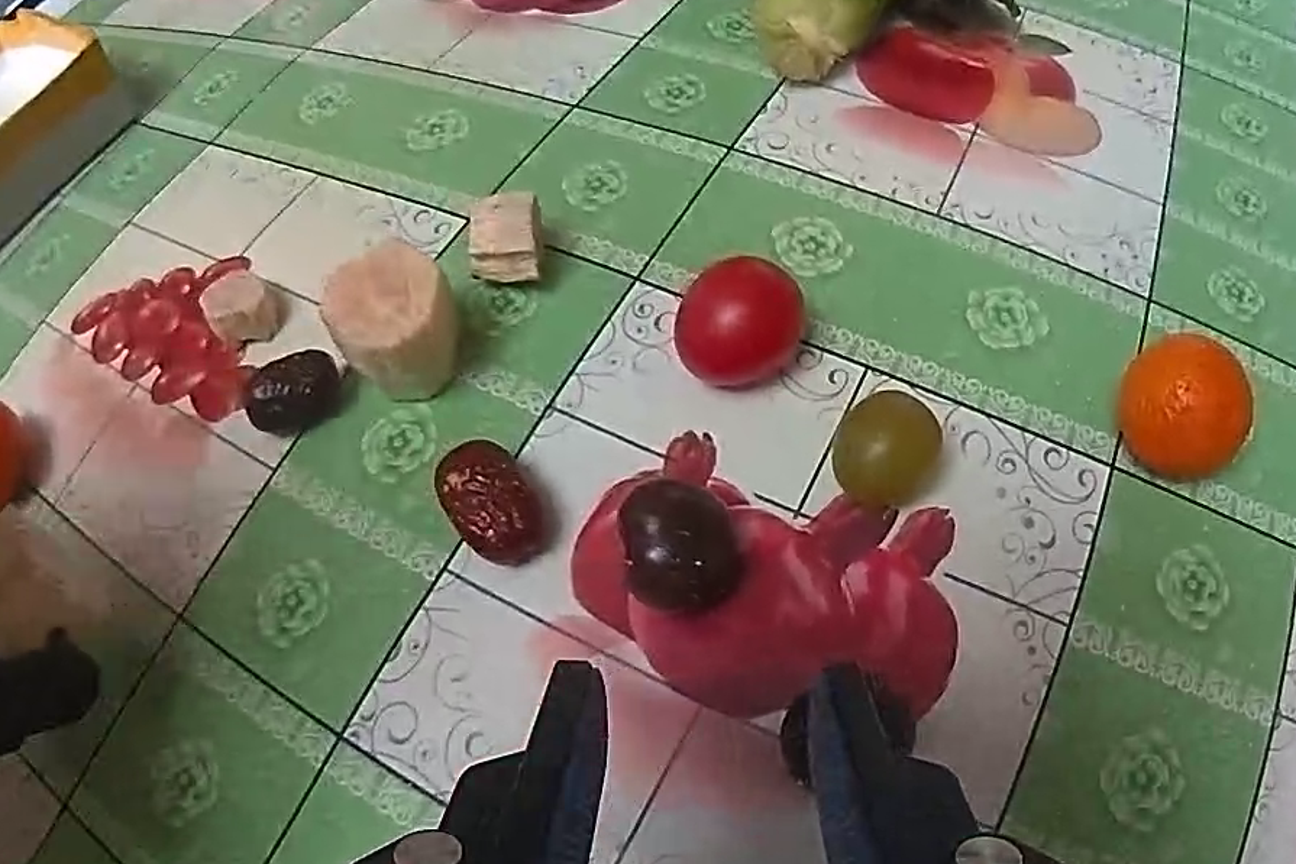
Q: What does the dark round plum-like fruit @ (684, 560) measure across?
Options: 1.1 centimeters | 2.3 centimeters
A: 2.3 centimeters
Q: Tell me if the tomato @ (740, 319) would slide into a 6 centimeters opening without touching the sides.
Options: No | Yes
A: Yes
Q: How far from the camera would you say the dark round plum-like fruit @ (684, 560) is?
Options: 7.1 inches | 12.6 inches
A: 7.1 inches
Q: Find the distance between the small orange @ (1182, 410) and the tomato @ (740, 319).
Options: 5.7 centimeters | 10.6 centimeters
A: 10.6 centimeters
